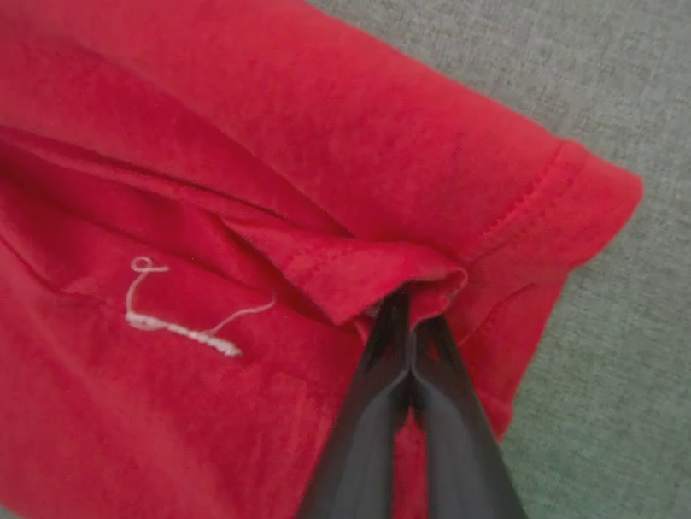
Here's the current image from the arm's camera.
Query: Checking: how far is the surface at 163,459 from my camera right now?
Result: Roughly 10.5 cm.
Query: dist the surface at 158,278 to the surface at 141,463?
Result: The distance is about 4.4 cm.
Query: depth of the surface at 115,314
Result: It's 10.8 cm away.
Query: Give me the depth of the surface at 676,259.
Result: That's 9.6 cm.
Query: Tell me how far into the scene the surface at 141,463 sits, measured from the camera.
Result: 10.7 cm or so.
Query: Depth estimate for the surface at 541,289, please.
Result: It's about 9.5 cm away.
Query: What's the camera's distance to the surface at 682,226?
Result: I'd estimate 9.6 cm.
